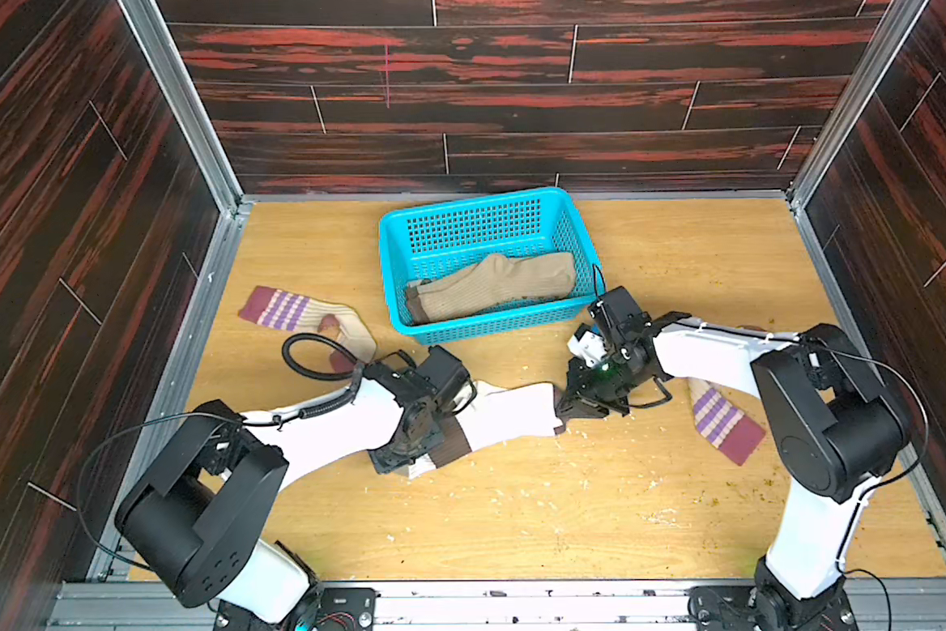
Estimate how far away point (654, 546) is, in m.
0.816
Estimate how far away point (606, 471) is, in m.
0.878
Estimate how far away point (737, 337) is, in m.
0.609
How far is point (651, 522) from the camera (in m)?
0.833
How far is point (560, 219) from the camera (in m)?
1.085
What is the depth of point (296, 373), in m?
0.746
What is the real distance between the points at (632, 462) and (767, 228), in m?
0.573
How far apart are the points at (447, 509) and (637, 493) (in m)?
0.275
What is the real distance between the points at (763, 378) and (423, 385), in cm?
38.4
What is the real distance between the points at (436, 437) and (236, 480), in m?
0.397
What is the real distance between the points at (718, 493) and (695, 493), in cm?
3.4
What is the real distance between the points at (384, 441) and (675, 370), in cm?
33.8
